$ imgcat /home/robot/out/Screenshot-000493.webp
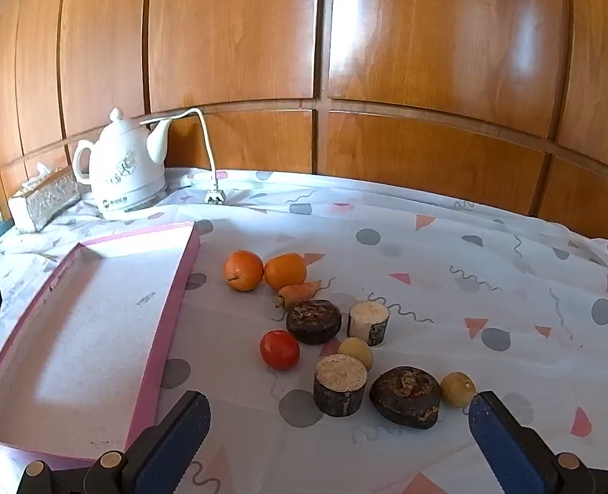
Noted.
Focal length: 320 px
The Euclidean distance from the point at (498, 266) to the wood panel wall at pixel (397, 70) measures 32.7 cm.
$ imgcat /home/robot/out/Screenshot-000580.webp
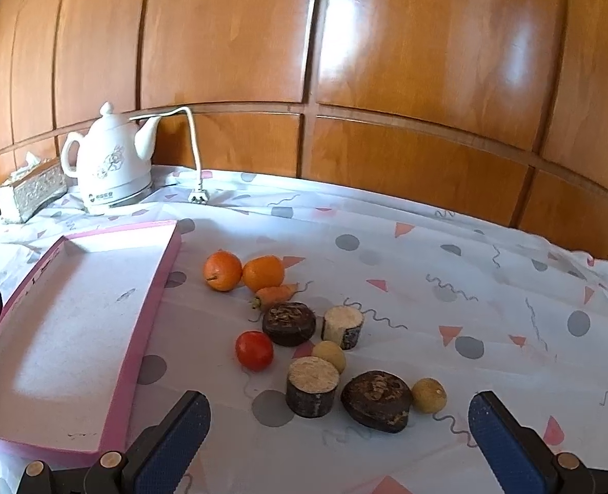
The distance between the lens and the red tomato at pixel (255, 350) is 21.8 cm.
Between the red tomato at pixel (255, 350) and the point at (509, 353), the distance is 23.9 cm.
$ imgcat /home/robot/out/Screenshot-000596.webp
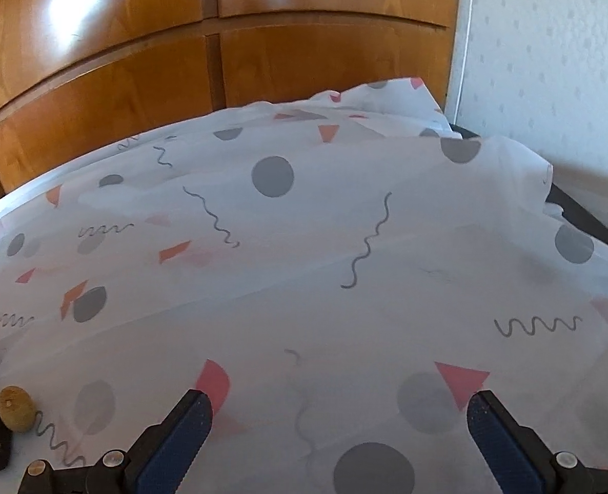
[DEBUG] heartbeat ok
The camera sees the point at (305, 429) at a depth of 11.1 cm.
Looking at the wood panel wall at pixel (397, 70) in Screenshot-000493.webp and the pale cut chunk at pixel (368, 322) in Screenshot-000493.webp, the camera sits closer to the pale cut chunk.
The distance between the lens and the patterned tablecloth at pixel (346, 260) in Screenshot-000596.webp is 18.7 cm.
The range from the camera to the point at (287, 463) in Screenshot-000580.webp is 15.7 cm.
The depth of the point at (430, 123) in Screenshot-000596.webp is 35.4 cm.
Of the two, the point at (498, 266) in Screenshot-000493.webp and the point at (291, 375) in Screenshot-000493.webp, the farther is the point at (498, 266) in Screenshot-000493.webp.
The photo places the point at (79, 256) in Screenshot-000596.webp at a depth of 22.1 cm.
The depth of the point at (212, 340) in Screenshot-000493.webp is 24.6 cm.
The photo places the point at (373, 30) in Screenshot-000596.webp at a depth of 39.2 cm.
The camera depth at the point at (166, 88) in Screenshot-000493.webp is 55.0 cm.
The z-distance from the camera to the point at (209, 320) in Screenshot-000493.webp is 26.7 cm.
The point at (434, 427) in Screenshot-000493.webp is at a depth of 17.3 cm.
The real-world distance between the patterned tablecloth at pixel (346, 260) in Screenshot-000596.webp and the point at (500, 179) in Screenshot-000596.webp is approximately 12.8 cm.
